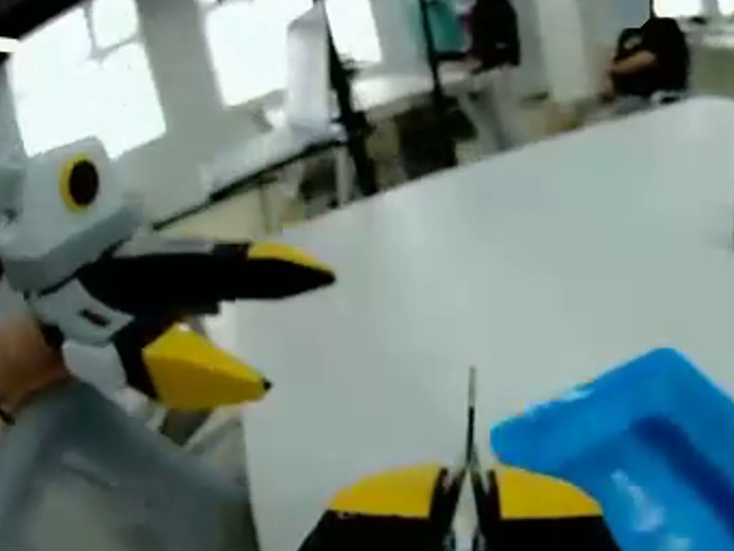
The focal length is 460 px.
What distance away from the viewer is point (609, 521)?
0.198m

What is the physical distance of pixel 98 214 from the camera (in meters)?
0.209

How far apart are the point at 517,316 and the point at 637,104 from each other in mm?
1906

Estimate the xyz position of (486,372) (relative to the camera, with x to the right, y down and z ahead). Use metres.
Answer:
(0.090, 0.076, 0.340)

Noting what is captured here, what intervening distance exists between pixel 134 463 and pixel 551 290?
1.225 ft

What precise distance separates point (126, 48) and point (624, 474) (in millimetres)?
4382

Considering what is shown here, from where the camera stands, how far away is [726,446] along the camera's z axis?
17.6 centimetres

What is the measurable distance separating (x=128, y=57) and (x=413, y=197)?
12.656 feet

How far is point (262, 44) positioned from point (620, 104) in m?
3.011

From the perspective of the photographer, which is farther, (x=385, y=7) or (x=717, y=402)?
(x=385, y=7)

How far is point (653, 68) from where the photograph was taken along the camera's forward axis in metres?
1.672

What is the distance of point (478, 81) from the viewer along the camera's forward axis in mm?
2032

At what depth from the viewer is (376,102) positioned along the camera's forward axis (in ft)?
6.618

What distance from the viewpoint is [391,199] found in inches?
29.31

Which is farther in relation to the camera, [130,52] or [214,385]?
[130,52]

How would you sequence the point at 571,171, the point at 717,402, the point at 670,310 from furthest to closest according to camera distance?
the point at 571,171, the point at 670,310, the point at 717,402

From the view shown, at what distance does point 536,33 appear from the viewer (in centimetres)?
385.2

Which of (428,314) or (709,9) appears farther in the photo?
(709,9)

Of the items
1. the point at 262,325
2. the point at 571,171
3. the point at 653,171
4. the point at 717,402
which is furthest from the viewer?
the point at 571,171

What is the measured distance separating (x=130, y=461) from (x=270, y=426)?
135 millimetres

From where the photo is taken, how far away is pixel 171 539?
0.240m

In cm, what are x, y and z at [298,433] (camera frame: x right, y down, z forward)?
(-5.7, 12.3, 34.5)

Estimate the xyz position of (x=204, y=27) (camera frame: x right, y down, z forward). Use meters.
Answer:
(-1.521, -2.072, 3.387)
